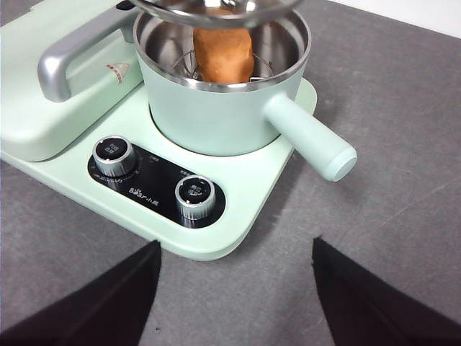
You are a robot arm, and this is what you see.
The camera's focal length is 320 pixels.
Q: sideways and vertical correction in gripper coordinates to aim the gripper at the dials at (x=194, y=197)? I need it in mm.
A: Shift 35 mm to the left and 43 mm down.
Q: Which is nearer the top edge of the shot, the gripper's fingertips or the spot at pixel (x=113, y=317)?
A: The gripper's fingertips are nearer the top of the shot than the spot at pixel (x=113, y=317).
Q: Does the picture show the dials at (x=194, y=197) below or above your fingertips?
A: In the picture, the dials at (x=194, y=197) is above the fingertips.
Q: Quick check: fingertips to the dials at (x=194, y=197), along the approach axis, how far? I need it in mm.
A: 136 mm ahead.
